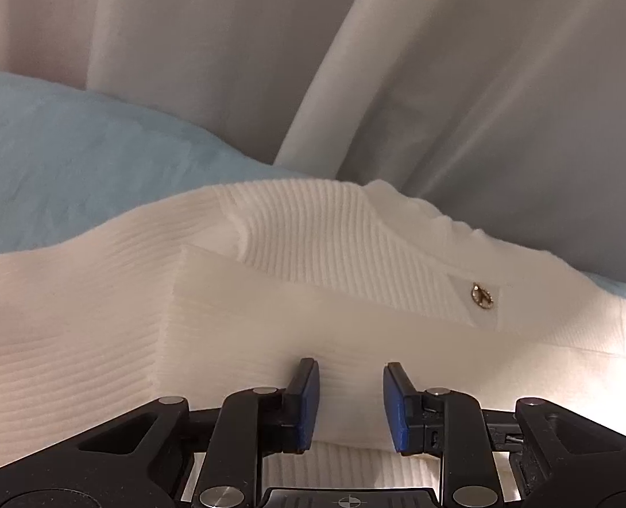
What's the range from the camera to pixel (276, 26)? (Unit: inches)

11.9 inches or so.

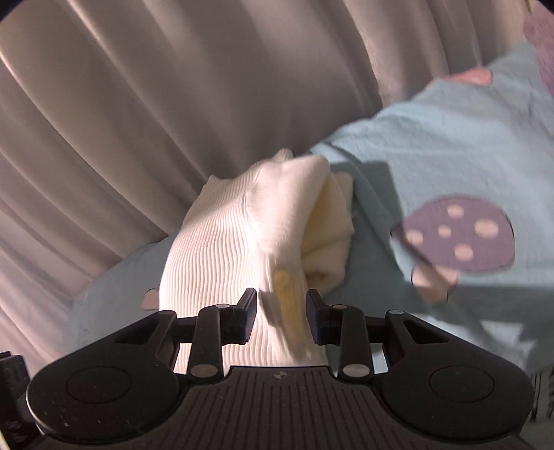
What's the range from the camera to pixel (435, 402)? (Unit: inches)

1.6 inches or so.

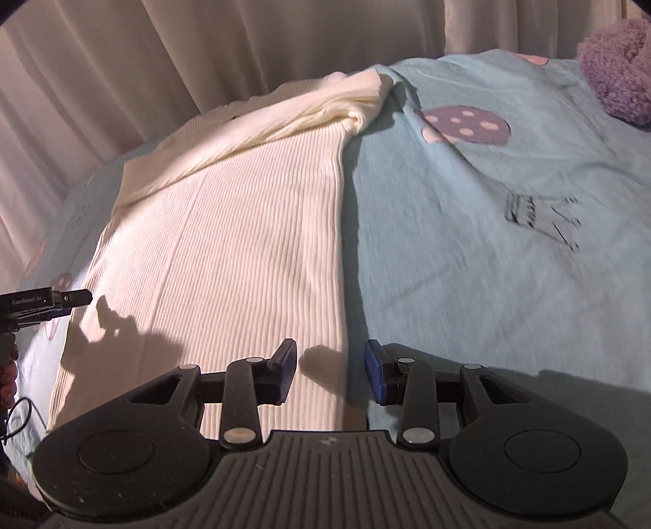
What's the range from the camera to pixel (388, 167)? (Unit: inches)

10.2 inches or so.

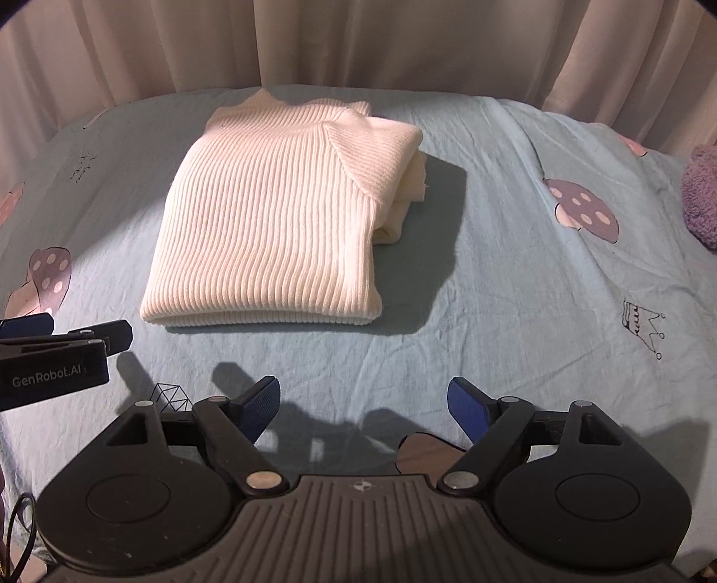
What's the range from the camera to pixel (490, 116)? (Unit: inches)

14.8 inches or so.

